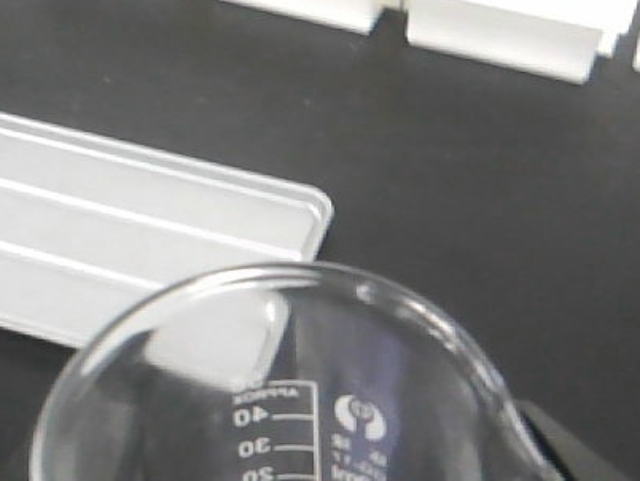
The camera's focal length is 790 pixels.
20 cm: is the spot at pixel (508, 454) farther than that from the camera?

nope

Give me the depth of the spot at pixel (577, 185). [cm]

48.5 cm

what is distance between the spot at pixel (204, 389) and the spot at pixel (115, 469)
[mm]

19 mm

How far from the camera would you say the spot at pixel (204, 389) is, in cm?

11.6 cm

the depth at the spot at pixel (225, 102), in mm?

521 mm

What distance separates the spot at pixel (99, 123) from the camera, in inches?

19.5 in

